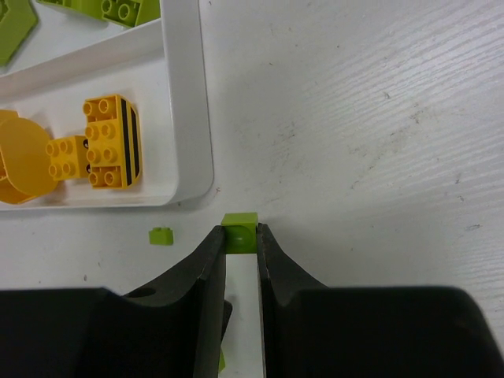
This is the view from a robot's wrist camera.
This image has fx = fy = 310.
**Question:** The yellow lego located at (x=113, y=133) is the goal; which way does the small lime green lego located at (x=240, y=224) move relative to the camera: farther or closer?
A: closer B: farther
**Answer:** B

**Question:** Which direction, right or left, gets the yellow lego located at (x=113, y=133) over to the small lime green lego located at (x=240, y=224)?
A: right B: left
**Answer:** A

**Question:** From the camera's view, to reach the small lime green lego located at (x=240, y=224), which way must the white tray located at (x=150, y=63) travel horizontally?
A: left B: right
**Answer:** B

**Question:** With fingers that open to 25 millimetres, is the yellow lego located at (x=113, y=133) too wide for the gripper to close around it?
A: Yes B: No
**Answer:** A

